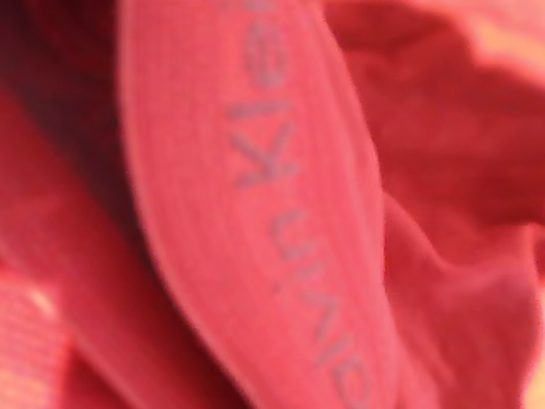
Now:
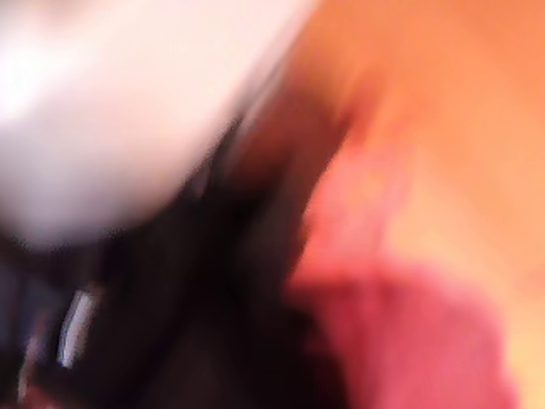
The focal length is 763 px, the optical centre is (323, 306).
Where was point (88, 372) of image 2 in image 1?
moved
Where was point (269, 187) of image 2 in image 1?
moved
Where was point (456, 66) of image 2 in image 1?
out of view
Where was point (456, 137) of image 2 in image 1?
out of view
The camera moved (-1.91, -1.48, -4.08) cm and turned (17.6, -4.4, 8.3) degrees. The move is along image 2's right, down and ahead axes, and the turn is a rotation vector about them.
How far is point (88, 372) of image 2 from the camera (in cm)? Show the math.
In image 1: it moved, so can't triangulate
Depth by eye: about 13.4 cm
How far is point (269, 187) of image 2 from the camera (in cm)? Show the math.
In image 1: it moved, so can't triangulate
Depth by eye: about 17.1 cm
